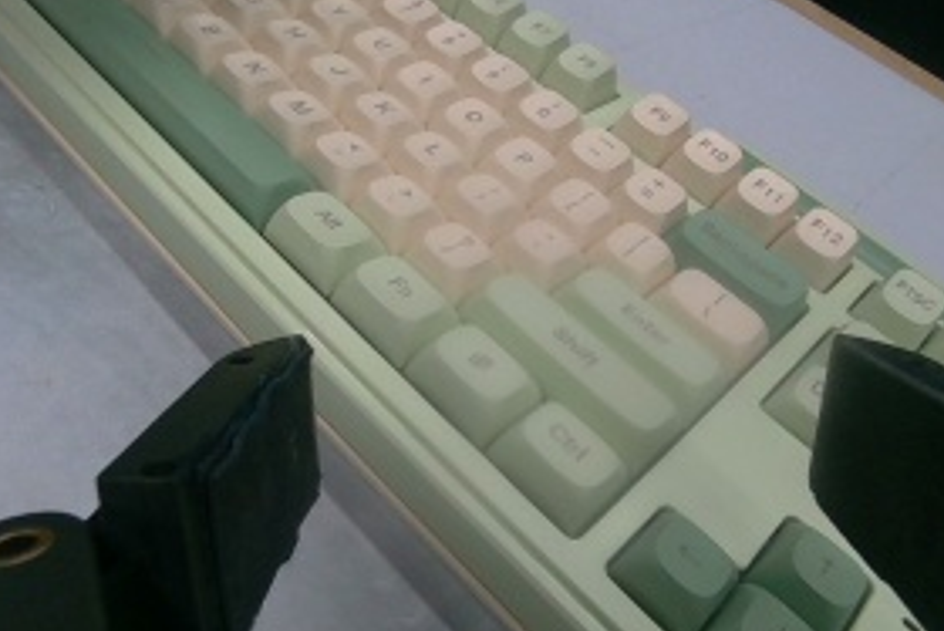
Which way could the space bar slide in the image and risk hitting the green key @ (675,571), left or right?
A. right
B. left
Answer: A
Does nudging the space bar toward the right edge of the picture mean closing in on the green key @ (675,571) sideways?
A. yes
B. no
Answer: A
